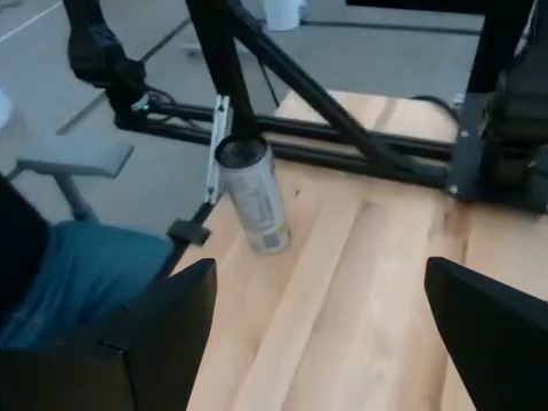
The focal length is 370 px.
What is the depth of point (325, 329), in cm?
40.0
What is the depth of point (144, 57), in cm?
256.7
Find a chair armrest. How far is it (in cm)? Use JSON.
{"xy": [58, 155], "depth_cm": 68.4}
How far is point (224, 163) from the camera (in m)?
0.356
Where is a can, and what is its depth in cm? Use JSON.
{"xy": [243, 153], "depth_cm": 36.1}
